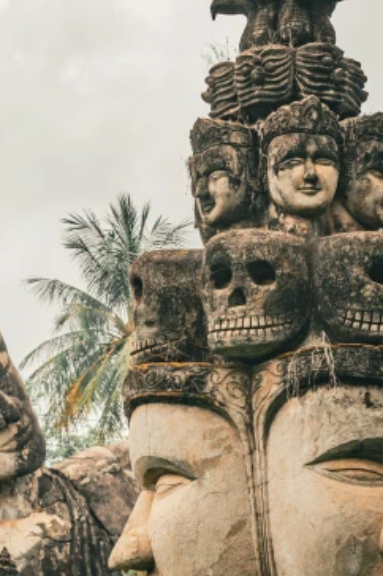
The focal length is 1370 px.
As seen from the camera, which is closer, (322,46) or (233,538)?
(233,538)

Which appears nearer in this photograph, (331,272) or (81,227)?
(331,272)

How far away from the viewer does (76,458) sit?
19.4 m

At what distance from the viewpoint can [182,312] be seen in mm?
7311

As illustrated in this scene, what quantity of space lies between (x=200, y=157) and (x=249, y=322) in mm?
1284

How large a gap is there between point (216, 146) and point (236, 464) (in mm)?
1867

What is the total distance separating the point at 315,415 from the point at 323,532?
57cm

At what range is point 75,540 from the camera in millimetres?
17598

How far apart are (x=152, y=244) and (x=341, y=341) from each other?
22.5 m

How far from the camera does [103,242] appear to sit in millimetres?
29732

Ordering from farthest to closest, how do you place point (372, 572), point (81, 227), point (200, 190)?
point (81, 227) > point (200, 190) > point (372, 572)

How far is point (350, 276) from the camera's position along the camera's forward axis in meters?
6.85

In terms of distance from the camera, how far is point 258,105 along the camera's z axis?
26.1ft

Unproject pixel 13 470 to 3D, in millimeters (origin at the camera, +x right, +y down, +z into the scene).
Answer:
(-2263, 2322, 17234)

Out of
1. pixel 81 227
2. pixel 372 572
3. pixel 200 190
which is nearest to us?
pixel 372 572

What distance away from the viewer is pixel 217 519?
682 cm

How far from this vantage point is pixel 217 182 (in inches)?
304

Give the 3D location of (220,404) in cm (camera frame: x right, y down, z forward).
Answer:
(15, 59, 699)

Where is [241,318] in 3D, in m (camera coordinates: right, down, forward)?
(0.25, 0.16, 6.91)

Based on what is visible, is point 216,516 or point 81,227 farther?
point 81,227

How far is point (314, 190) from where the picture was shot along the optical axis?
758 centimetres

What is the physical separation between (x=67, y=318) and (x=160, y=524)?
22.8 metres

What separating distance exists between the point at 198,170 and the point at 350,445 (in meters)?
1.97
